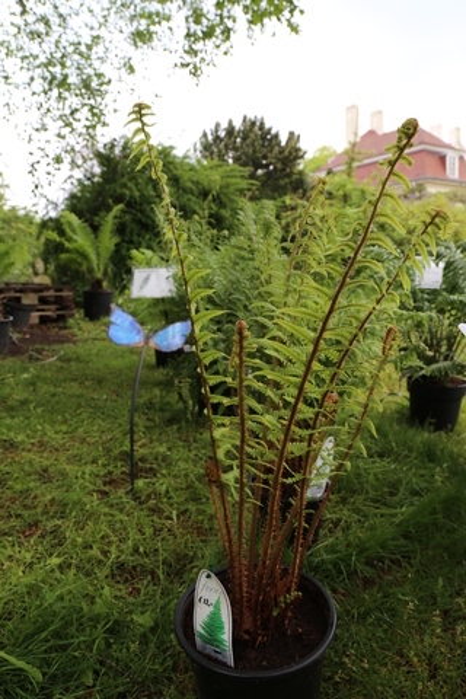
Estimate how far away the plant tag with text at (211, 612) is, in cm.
99.8
